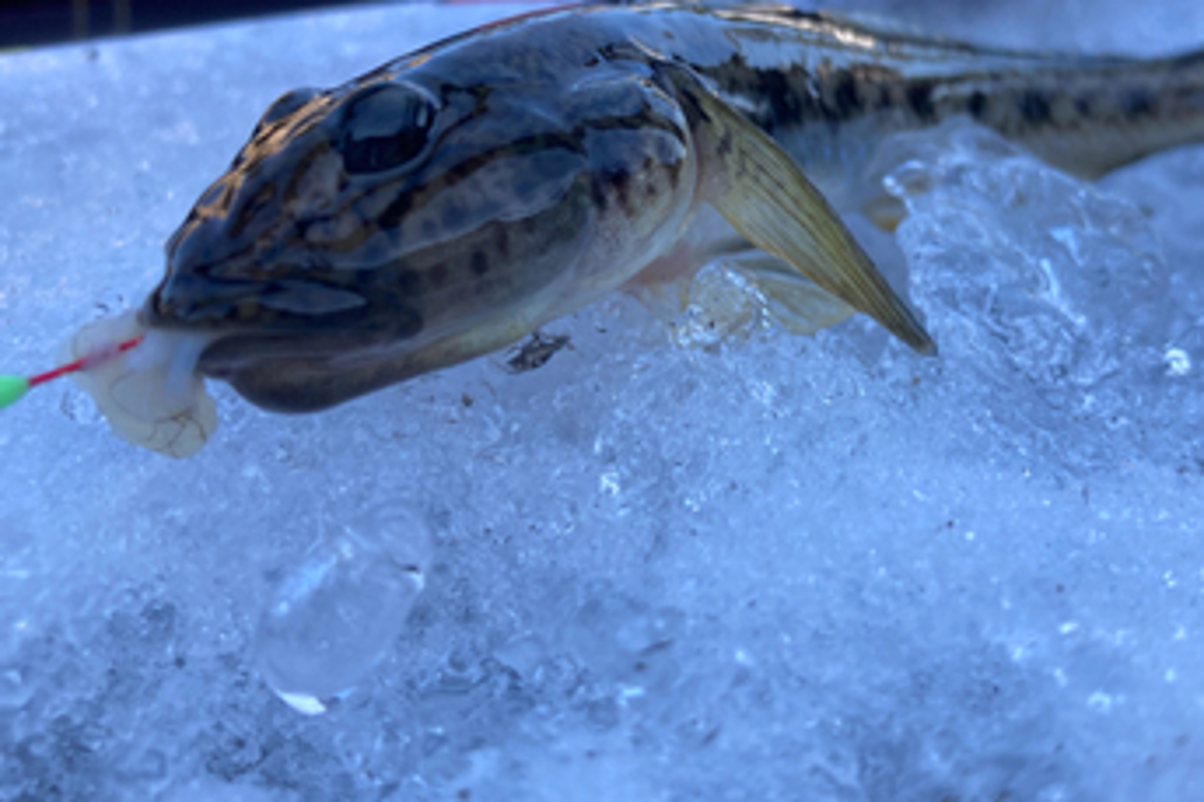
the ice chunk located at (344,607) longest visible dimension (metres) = 0.024
